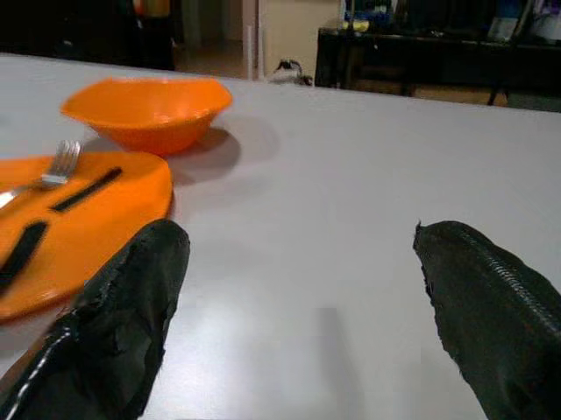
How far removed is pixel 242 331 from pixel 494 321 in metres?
0.166

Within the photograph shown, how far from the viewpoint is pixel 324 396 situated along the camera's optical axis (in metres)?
0.181

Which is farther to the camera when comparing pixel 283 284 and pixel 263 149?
pixel 263 149

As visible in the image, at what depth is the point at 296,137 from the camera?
18.34 inches

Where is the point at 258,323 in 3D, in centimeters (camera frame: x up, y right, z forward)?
(-7.1, -1.3, 21.8)

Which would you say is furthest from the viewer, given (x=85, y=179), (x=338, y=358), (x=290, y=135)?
(x=290, y=135)

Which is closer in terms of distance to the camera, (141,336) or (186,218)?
(141,336)

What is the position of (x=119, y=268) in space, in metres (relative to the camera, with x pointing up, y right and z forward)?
(-0.012, -0.031, 0.070)

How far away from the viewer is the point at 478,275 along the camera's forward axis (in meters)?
0.074

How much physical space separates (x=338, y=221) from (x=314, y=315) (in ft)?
0.350

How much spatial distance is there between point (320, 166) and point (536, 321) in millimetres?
345

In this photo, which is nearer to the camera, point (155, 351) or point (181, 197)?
point (155, 351)

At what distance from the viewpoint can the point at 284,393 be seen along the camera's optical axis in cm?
18.2

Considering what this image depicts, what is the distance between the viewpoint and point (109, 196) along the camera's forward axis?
318 millimetres

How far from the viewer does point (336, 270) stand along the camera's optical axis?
25.9 cm

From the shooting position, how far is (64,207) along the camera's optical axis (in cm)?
30.1

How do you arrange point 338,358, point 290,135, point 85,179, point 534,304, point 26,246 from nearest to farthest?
point 534,304 → point 338,358 → point 26,246 → point 85,179 → point 290,135

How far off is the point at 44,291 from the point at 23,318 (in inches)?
0.69

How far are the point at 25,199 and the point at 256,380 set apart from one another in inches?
10.26

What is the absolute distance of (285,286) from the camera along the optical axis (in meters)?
0.244

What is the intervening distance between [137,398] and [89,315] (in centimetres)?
2.1

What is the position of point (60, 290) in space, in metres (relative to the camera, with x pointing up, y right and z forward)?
(-0.052, -0.136, 0.222)

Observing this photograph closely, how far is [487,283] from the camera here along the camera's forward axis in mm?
71
